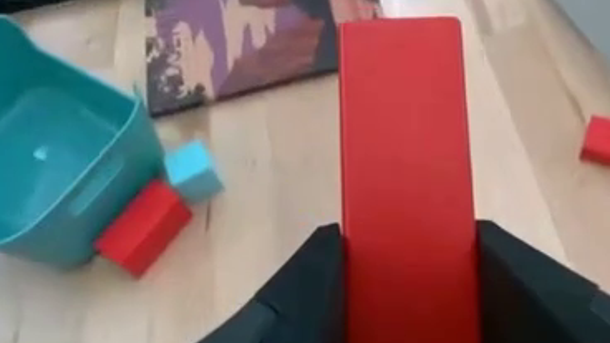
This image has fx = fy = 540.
Query: which way should the cyan block at (191, 168) move sideways to be horizontally centered in the image? one word please.
Result: right
Query: In this gripper camera view, is the cyan block at (191, 168) too wide to fit between fingers that open to 64 mm? Yes or no?
Result: no
